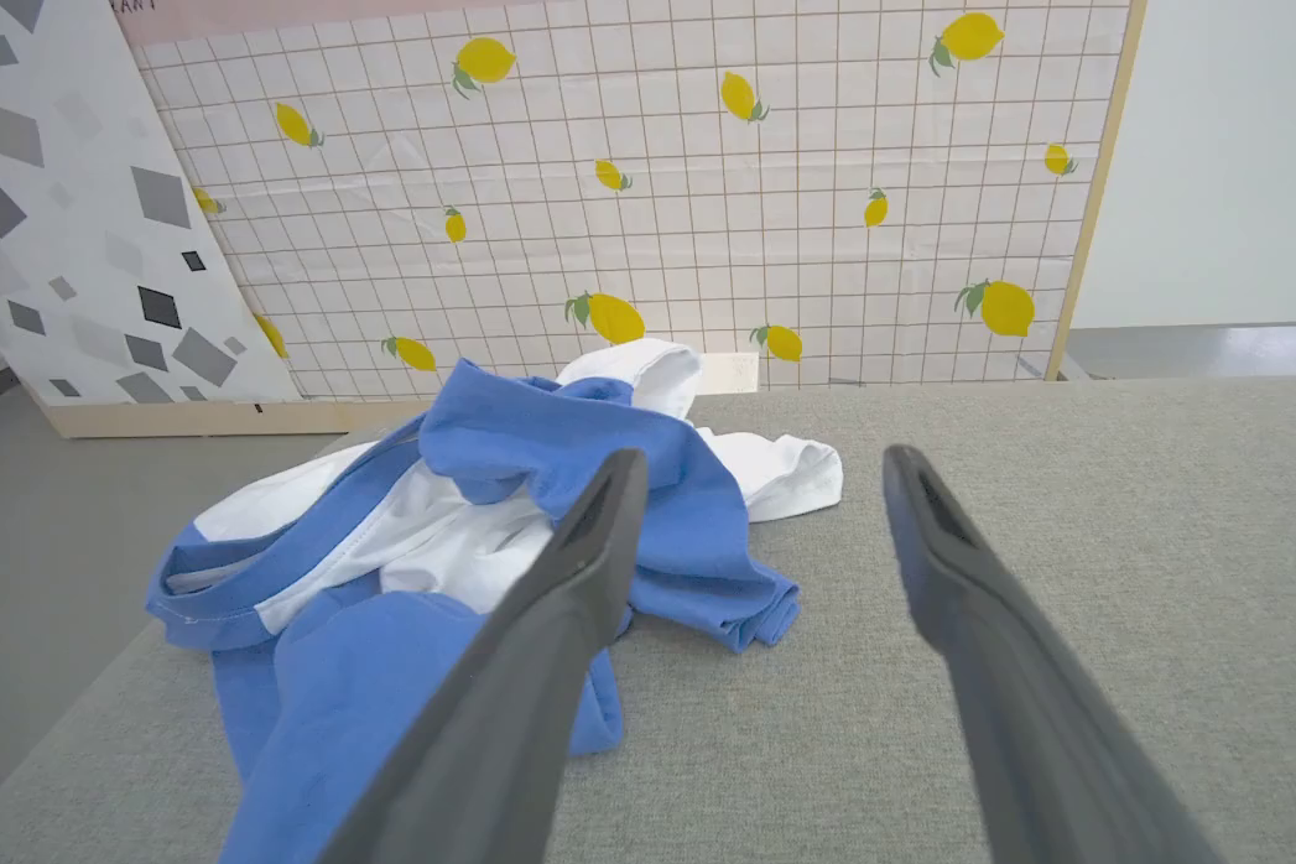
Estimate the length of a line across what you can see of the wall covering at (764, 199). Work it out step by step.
Real size ≈ 122.0 cm
Edges: (201, 199), (1086, 199)
Apparent size = 1086 - 201 = 885 px
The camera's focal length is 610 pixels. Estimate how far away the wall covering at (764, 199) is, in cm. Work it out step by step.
Distance = focal length · real size / apparent size = 610 · 122.0 / 885 = 84.1 cm
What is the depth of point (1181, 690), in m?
0.221
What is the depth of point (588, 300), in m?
0.901
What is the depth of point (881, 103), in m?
0.739
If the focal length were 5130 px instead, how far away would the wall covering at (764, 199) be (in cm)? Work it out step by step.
Distance = focal length · real size / apparent size = 5130 · 122.0 / 885 = 707.2 cm
